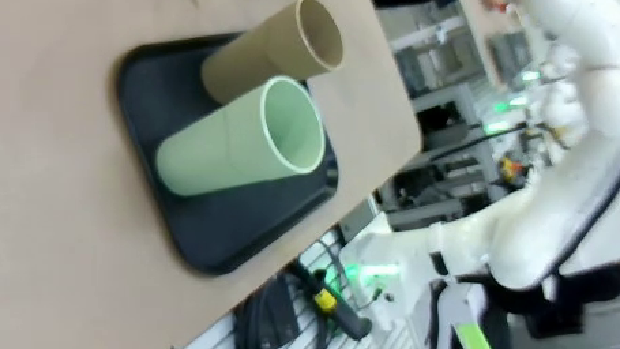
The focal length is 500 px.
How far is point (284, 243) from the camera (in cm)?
62.6
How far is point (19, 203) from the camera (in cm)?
37.3
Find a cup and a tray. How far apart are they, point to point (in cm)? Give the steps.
Cup: pixel (297, 45), depth ≈ 49.9 cm
Tray: pixel (218, 229), depth ≈ 54.9 cm
Offset in the image plane ≈ 21.3 cm
Depth offset = 54.9 - 49.9 = 5.0 cm
Straight-line distance = √(offset in the image plane² + depth offset²) = √(21.3² + 5.0²) = 21.9 cm
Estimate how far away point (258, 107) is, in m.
0.399
